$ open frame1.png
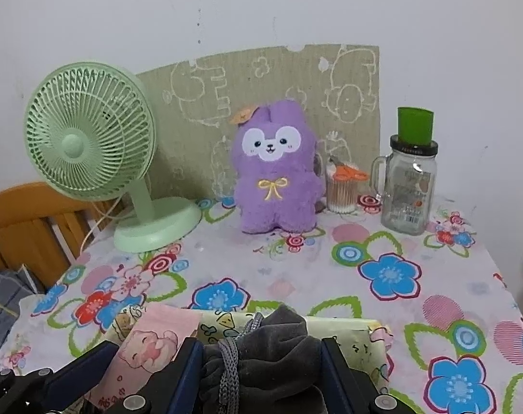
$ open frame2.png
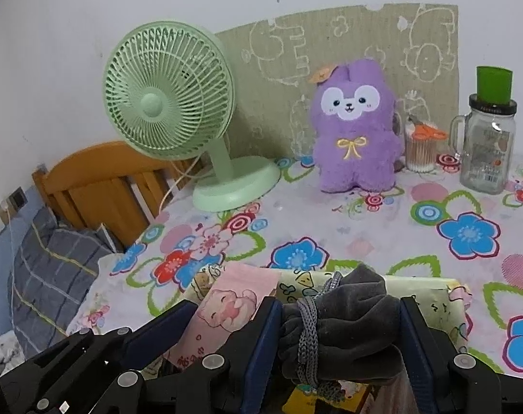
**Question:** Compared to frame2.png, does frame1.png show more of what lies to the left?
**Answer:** No.

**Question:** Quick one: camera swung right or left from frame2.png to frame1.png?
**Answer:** Right.

